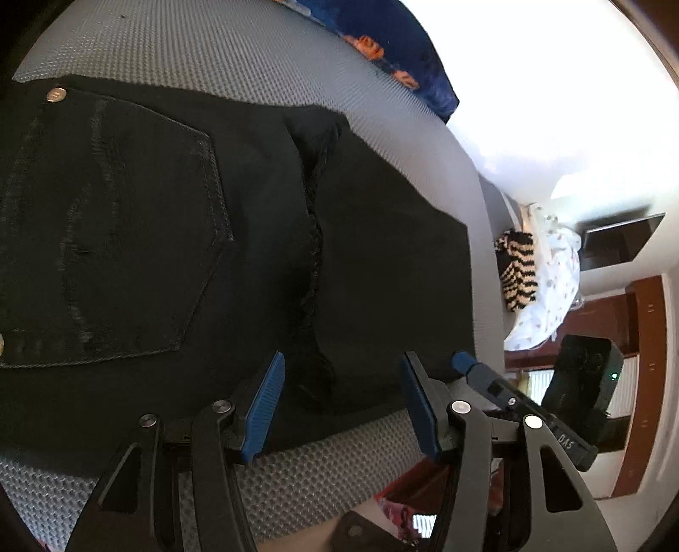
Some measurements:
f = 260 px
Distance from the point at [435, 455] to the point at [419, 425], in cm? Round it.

2

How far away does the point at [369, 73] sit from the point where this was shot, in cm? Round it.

30

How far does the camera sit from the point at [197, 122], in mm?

113

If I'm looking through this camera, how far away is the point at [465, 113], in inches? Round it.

19

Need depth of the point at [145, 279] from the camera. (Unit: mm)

94

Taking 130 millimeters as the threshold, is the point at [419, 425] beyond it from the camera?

No.

